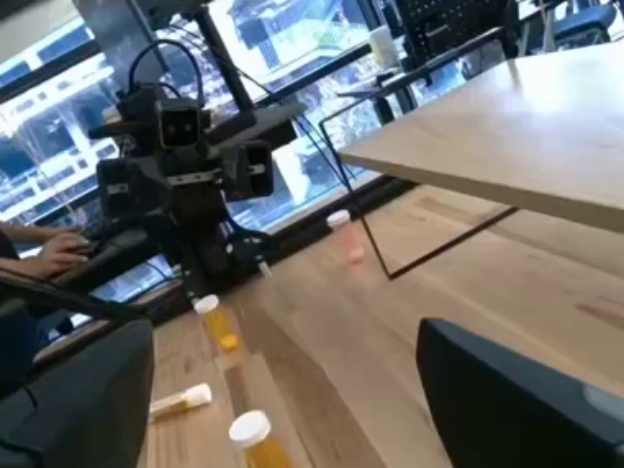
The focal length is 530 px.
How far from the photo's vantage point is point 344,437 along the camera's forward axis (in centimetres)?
38.0

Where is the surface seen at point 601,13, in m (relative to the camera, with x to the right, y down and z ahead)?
(1.130, -0.867, 2.265)

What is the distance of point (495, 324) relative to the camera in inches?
17.21

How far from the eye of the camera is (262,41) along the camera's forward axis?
2713 millimetres

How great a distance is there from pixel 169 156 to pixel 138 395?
1.603ft

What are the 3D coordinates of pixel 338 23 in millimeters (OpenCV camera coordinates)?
(124, -1069, 2759)

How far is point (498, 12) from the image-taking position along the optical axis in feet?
7.230

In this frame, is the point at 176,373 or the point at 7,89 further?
the point at 7,89

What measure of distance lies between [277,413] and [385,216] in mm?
368

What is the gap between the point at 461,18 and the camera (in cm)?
220.4

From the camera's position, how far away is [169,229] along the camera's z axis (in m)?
0.729

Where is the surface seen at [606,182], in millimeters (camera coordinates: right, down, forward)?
(120, -21, 234)

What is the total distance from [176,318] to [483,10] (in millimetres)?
1974

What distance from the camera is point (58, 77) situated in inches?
107.26

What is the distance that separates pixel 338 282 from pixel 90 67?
2638 millimetres

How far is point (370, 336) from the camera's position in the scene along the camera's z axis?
1.606 ft

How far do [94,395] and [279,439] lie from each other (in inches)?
14.31

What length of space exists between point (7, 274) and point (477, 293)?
582 mm

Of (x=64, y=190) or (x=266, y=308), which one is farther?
(x=64, y=190)

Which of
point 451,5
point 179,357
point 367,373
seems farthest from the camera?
point 451,5

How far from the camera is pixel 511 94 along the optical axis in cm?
43.2

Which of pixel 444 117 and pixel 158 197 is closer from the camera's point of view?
pixel 444 117

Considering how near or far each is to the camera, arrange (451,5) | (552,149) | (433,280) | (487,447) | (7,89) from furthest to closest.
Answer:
1. (7,89)
2. (451,5)
3. (433,280)
4. (552,149)
5. (487,447)
